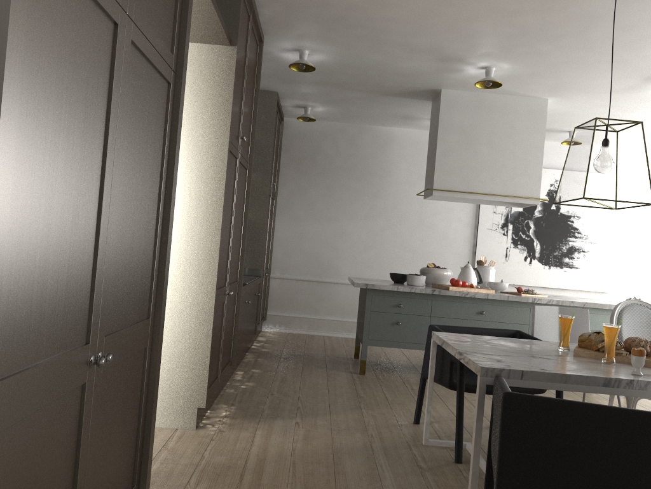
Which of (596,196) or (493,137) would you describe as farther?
(596,196)

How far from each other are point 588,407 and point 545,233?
5025 millimetres

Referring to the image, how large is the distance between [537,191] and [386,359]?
198 centimetres

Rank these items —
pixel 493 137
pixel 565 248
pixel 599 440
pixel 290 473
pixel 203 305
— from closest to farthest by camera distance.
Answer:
pixel 599 440 → pixel 290 473 → pixel 203 305 → pixel 493 137 → pixel 565 248

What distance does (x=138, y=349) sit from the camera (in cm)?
169

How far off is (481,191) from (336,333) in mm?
2407

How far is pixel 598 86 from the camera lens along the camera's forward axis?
4299 mm

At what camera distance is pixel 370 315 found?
14.5 ft

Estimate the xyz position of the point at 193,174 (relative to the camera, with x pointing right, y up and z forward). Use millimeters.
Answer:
(-663, 353, 2832)

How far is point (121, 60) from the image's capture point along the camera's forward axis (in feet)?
4.45

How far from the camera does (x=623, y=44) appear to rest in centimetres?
347

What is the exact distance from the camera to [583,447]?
1.57 m

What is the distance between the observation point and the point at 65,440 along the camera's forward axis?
1.25m

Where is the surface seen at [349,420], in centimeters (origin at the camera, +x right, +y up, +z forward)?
(14, -100, 321)

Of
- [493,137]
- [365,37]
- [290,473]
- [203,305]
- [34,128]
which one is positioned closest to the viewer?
[34,128]

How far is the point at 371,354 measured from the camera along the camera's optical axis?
17.6 ft

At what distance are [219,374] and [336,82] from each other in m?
2.69

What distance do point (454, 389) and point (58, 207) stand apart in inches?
88.8

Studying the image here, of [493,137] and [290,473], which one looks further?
[493,137]

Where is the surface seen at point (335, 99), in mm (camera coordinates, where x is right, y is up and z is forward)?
(93, 1370, 5342)

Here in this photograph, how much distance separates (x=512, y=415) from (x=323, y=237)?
4.72 meters

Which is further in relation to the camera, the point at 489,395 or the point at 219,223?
the point at 489,395

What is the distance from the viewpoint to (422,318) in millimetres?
4425
